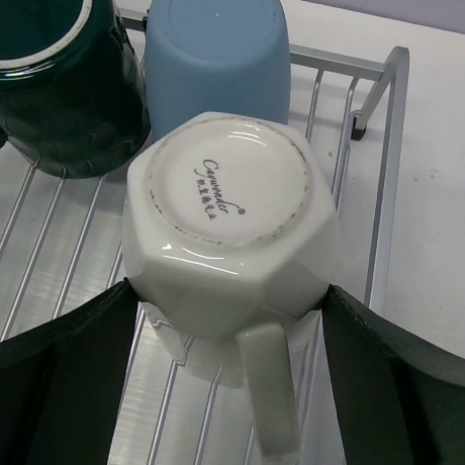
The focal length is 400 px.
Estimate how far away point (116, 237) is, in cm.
27.8
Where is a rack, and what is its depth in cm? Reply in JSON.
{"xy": [53, 255], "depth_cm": 27.2}
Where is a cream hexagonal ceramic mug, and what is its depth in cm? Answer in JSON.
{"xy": [230, 245], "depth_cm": 11.0}
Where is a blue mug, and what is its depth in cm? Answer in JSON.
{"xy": [217, 55], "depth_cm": 14.3}
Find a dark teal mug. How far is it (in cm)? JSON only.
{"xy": [49, 68], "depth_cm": 16.4}
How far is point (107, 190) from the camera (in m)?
0.29
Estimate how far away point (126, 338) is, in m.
0.14
